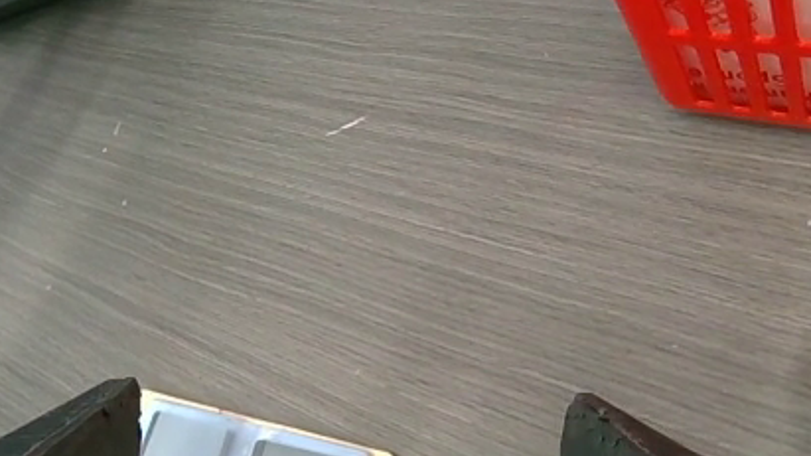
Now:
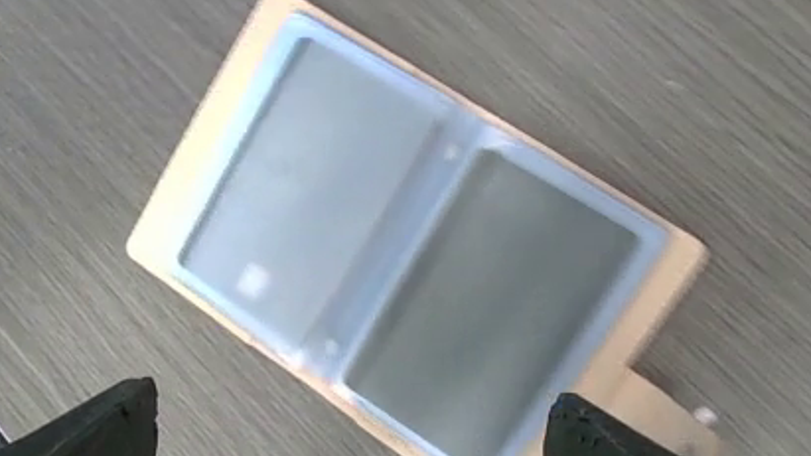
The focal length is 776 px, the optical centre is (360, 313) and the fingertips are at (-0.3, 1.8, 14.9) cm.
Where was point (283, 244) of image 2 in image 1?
out of view
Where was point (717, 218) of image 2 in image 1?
[399, 437]
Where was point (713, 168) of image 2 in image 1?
[390, 410]
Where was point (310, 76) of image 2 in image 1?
[160, 432]
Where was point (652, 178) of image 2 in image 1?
[359, 427]
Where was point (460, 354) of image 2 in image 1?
out of view
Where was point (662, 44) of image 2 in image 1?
[346, 353]
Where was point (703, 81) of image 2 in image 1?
[371, 365]
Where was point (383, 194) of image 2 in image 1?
out of view
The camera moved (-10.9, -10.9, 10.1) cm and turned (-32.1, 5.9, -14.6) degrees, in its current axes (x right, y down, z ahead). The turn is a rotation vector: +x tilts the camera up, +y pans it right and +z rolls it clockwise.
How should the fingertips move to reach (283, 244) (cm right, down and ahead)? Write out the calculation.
Match in image 1: out of view, so can't triangulate
Depth by eye: about 25.6 cm
Right of the camera = (x - centre x) * depth / focal length = (283 - 360) * 25.6 / 776 = -2.5 cm
Down from the camera = (y - centre y) * depth / focal length = (244 - 313) * 25.6 / 776 = -2.3 cm
Offset = (right, down, depth) - fingertips = (-2.5, -2.3, 25.6) - (-0.3, 1.8, 14.9) = (-2.2, -4.1, 10.7) cm
Between the fingers? no
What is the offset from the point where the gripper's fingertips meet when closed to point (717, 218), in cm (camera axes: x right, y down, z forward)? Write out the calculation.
Match in image 1: (399, 437)
Lens distortion: small
With the camera's turn undone = (399, 437) rotated by (32.1, -5.9, 14.6) degrees = (342, -17)
Shift in x = 342 - 717 = -375 px
Pixels from centre = 342 - 360 = -18 px
Depth = (focal length * move right - pixels from centre * move ahead) / shift = (776 * (-10.9) - (-18) * 10.1) / (-375) = (-8458.4 - (-181.8)) / (-375) = -8276.6 / (-375) = 22.1 cm
Right of the camera = (x - centre x) * depth / focal length = (717 - 360) * 22.1 / 776 = 10.2 cm
Down from the camera = (y - centre y) * depth / focal length = (218 - 313) * 22.1 / 776 = -2.7 cm
Offset = (right, down, depth) - fingertips = (10.2, -2.7, 22.1) - (-0.3, 1.8, 14.9) = (10.5, -4.5, 7.2) cm
Between the fingers? no
